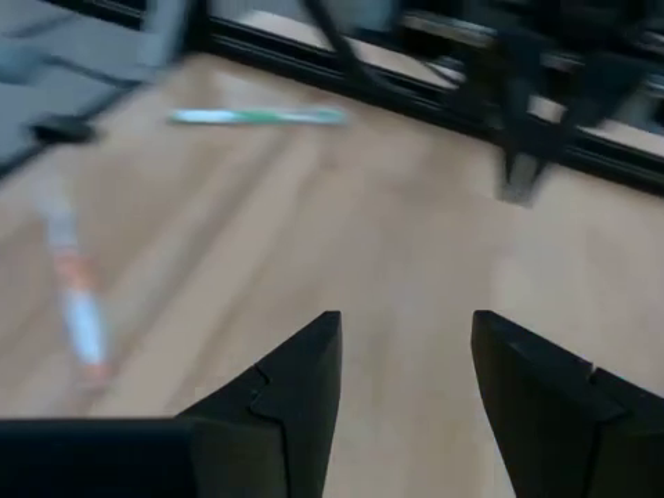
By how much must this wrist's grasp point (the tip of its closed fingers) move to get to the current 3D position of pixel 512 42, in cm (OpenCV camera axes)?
(6.6, -11.5, 9.4)

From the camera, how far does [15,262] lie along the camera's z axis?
0.33 meters

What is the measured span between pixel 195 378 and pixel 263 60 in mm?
435

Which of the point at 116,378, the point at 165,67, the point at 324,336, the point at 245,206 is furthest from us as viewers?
the point at 165,67

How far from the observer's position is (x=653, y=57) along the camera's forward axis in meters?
0.19

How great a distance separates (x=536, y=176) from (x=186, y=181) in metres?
0.31

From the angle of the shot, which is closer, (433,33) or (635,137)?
(433,33)

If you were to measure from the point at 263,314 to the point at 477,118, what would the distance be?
37.5 cm

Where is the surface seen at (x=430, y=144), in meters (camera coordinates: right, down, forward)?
(0.117, -0.123, 0.520)

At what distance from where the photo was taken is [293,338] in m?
0.09

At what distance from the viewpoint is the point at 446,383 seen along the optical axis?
0.31 m

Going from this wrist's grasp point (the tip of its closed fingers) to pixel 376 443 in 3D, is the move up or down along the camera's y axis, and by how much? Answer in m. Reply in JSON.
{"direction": "down", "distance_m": 0.101}

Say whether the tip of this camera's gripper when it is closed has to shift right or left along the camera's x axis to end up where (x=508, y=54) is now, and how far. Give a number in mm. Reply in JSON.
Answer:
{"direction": "right", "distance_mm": 65}

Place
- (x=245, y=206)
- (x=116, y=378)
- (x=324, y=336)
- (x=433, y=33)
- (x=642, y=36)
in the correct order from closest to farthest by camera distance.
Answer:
(x=324, y=336), (x=642, y=36), (x=433, y=33), (x=116, y=378), (x=245, y=206)

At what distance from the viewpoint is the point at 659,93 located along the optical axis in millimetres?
207

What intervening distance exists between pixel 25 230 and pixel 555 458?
0.39 m

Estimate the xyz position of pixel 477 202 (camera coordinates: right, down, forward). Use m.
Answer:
(0.153, -0.048, 0.457)

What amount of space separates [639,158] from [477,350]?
58.6 cm

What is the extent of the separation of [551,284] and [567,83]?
0.23 m

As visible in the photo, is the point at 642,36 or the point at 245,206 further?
the point at 245,206

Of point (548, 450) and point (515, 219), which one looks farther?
point (515, 219)

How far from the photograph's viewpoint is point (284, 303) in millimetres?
336

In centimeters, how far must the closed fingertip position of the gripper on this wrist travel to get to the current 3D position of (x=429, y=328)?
24.1

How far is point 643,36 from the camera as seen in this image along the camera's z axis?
0.652 feet

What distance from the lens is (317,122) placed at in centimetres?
51.6

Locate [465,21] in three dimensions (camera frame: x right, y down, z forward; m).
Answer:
(0.068, -0.115, 0.221)

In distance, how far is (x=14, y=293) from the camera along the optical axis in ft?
1.02
